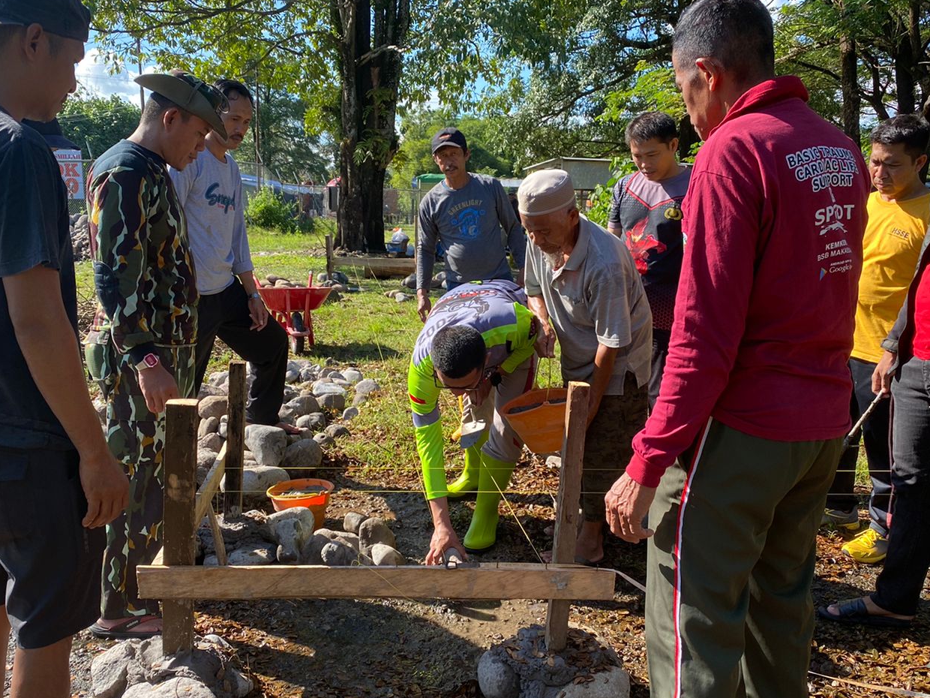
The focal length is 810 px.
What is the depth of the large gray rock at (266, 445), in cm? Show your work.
Endpoints: (244, 442), (287, 442)
Physical size ≈ 26.4 cm
Apparent size = 287 - 244 = 43 px
Depth = focal length * physical size / apparent size = 810 * 26.4 / 43 = 497.3 cm
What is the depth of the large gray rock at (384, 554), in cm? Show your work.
Endpoints: (367, 555), (403, 555)
Physical size ≈ 16.1 cm
Apparent size = 403 - 367 = 36 px
Depth = focal length * physical size / apparent size = 810 * 16.1 / 36 = 362.3 cm
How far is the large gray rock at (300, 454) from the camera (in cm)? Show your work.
Endpoints: (283, 458), (322, 458)
Physical size ≈ 24.4 cm
Apparent size = 322 - 283 = 39 px
Depth = focal length * physical size / apparent size = 810 * 24.4 / 39 = 506.8 cm
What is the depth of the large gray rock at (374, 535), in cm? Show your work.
Endpoints: (357, 534), (394, 534)
Physical size ≈ 18.1 cm
Apparent size = 394 - 357 = 37 px
Depth = focal length * physical size / apparent size = 810 * 18.1 / 37 = 396.2 cm
